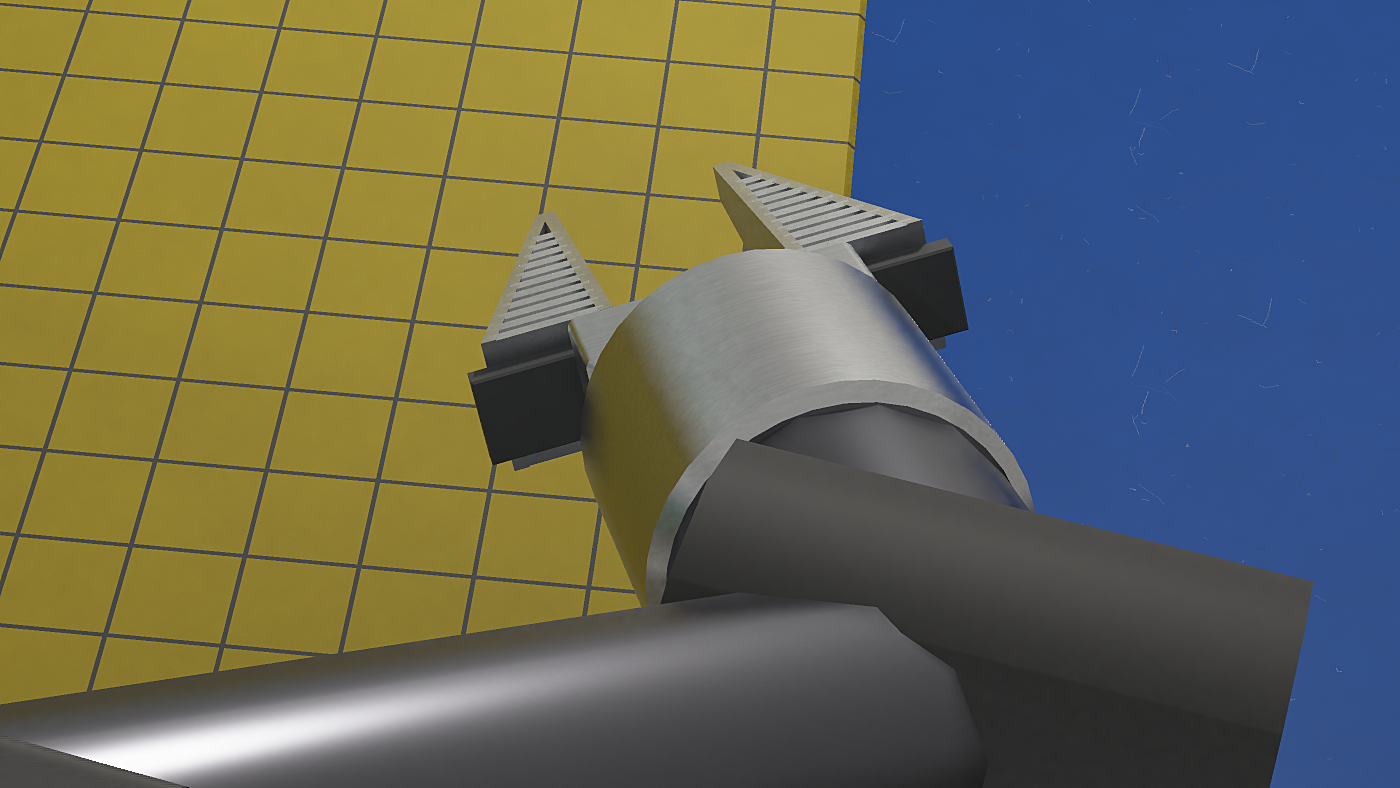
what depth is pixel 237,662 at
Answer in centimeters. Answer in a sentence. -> The depth is 73.2 cm.
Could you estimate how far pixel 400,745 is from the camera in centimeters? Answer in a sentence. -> It's about 38.4 cm away.
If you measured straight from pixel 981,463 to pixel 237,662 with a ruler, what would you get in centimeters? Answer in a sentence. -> It's about 26.4 cm.
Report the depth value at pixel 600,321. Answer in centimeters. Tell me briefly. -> 62.0 cm.
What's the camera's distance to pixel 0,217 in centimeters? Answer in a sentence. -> It's roughly 83.3 cm from the lens.
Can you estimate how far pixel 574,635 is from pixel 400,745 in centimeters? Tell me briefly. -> Roughly 4.5 cm.
